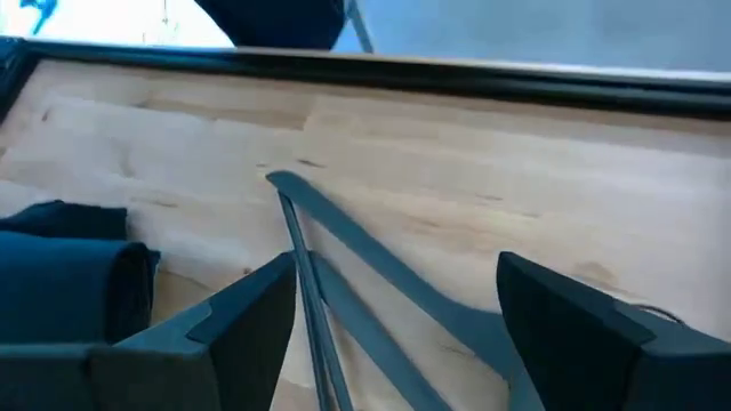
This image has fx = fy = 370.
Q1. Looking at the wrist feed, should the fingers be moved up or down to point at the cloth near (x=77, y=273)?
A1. down

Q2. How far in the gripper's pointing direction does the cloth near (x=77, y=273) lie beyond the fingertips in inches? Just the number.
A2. 5.6

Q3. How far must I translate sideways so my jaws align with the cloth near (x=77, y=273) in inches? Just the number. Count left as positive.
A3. 9.0

